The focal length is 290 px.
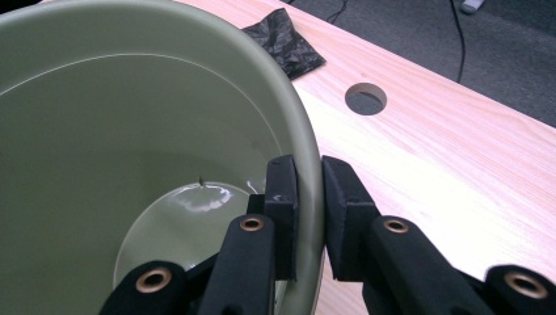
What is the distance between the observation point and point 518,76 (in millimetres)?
1169

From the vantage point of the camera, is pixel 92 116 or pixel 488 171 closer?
pixel 92 116

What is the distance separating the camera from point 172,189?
0.731 feet

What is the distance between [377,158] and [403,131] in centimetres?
4.7

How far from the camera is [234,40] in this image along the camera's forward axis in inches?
5.03

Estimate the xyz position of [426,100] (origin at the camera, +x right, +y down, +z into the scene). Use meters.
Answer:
(0.179, -0.069, 0.341)

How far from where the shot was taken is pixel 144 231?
0.21 meters

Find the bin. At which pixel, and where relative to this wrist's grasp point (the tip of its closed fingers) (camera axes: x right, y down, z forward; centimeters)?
[133,131], offset (-11.0, -2.4, 8.7)

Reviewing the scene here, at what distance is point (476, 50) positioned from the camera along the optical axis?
125.0cm

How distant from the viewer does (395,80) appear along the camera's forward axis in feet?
1.18

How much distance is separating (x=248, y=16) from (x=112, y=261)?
0.38 metres

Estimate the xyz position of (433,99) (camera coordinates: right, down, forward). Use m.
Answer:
(0.187, -0.070, 0.341)

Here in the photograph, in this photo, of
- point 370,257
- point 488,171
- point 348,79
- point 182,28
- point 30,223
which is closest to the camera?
point 370,257

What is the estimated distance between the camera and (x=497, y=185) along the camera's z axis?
288 millimetres

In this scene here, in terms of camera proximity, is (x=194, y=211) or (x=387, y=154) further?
(x=387, y=154)

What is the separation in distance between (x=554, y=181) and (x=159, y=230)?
375 mm

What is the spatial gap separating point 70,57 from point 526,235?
0.39 metres

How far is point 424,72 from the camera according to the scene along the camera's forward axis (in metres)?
0.36
